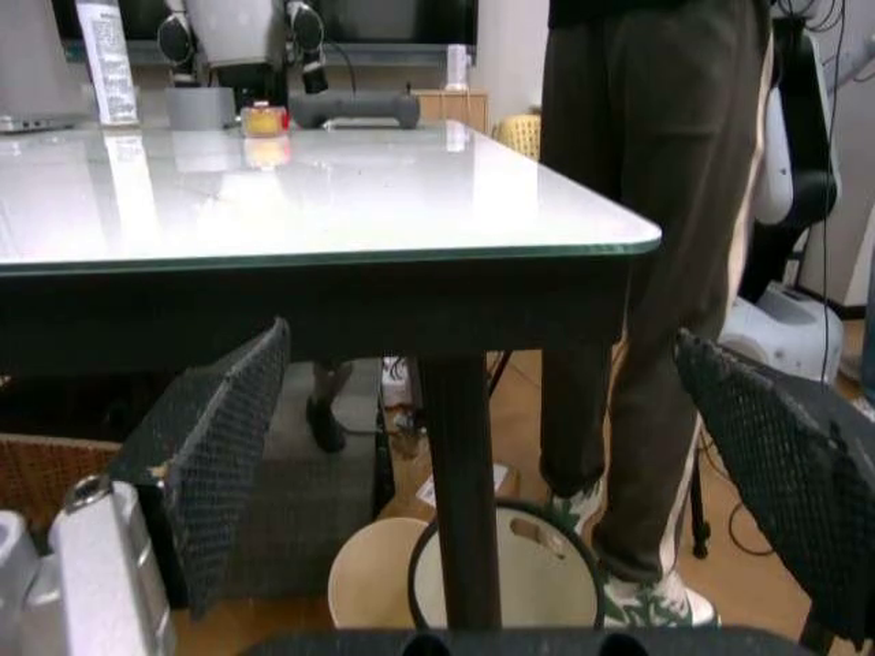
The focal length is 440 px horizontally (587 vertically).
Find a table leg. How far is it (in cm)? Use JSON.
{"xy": [454, 381], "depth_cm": 30.1}
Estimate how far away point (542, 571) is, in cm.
59.7
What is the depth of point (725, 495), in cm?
127.5
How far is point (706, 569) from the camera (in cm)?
107.6
